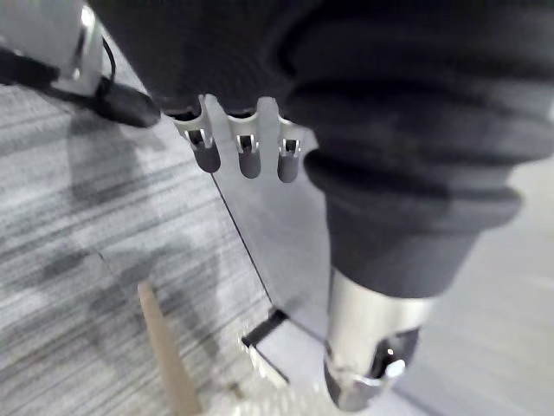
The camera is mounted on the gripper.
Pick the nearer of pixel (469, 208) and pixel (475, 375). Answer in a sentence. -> Of pixel (469, 208) and pixel (475, 375), the shallower in depth is pixel (469, 208).
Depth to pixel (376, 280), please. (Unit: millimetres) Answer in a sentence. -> The distance from the camera to pixel (376, 280) is 67 millimetres.
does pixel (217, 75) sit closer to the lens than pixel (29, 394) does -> Yep.
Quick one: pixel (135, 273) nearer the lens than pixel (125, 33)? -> Nope.
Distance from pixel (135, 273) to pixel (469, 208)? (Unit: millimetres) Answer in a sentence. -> Between pixel (469, 208) and pixel (135, 273), the distance is 620 millimetres.
